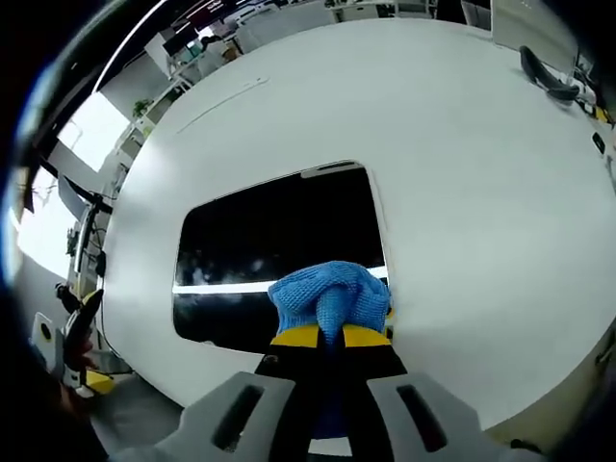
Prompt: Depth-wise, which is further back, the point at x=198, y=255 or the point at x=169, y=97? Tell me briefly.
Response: I think the point at x=169, y=97.

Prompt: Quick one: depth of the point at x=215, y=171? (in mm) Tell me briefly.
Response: The depth is 248 mm.

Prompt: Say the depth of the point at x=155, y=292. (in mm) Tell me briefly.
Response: About 209 mm.

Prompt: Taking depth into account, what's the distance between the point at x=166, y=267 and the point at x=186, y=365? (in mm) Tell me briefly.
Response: I'd say 133 mm.

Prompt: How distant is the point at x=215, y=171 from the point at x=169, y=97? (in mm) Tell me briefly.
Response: Best guess: 4338 mm.

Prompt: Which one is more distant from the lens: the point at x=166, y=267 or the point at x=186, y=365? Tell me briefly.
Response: The more distant is the point at x=166, y=267.

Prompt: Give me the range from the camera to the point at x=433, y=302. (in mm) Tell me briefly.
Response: About 121 mm from the camera.

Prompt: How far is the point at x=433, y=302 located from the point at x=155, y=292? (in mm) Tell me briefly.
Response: Looks like 327 mm.

